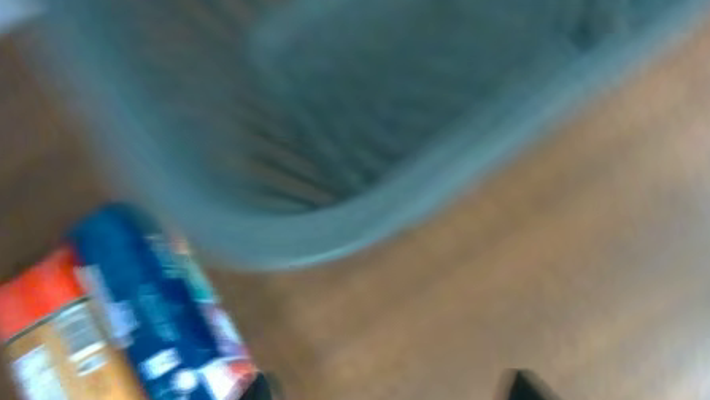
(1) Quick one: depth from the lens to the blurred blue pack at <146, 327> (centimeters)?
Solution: 41.3 cm.
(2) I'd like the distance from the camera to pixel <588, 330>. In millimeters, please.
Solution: 401 mm.
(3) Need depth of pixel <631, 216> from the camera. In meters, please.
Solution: 0.410 m.
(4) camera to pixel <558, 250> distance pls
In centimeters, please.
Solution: 41.9 cm.
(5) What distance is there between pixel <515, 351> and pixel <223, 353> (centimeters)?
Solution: 23.5 cm.
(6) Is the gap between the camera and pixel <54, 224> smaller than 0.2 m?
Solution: No.
